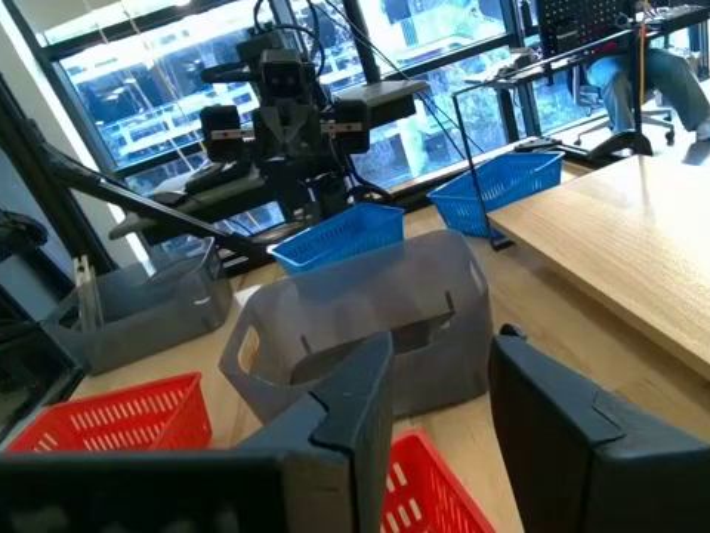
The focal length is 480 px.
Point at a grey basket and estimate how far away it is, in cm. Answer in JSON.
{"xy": [408, 289], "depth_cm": 45.4}
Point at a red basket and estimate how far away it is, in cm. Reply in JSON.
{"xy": [148, 416], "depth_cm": 39.6}
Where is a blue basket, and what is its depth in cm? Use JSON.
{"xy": [457, 206], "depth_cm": 59.3}
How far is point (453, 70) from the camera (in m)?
3.530
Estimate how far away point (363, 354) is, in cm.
9.1
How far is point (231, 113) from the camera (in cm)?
54.1
